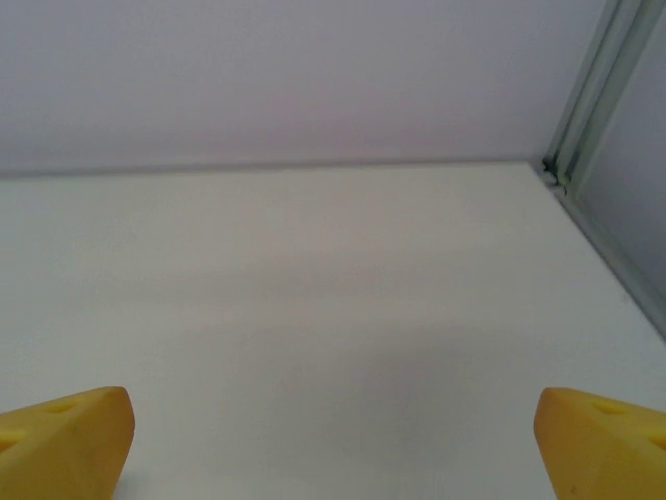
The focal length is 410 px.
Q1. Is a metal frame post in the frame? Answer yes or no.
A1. yes

